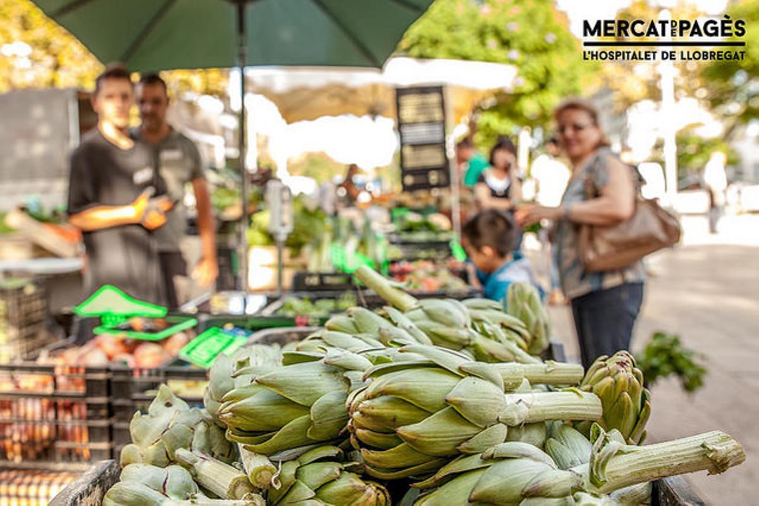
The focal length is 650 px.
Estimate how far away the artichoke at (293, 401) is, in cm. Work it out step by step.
Edges: (217, 413), (348, 398)
True size ≈ 21.2 cm
Apparent size = sqrt((348 - 217)^2 + (413 - 398)^2) = 132 px
Distance from the camera = focal length * true size / apparent size = 650 * 21.2 / 132 = 104.4 cm
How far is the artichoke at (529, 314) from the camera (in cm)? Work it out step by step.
Edges: (510, 284), (547, 351)
True size ≈ 21.2 cm
Apparent size = sqrt((547 - 510)^2 + (351 - 284)^2) = 77 px
Distance from the camera = focal length * true size / apparent size = 650 * 21.2 / 77 = 179.0 cm
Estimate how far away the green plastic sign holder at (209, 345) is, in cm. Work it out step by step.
Edges: (187, 363), (237, 328)
True size ≈ 20.8 cm
Apparent size = sqrt((237 - 187)^2 + (363 - 328)^2) = 61 px
Distance from the camera = focal length * true size / apparent size = 650 * 20.8 / 61 = 221.6 cm
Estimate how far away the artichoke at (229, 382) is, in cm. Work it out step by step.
Edges: (207, 412), (278, 345)
True size ≈ 18.6 cm
Apparent size = sqrt((278 - 207)^2 + (412 - 345)^2) = 98 px
Distance from the camera = focal length * true size / apparent size = 650 * 18.6 / 98 = 123.4 cm
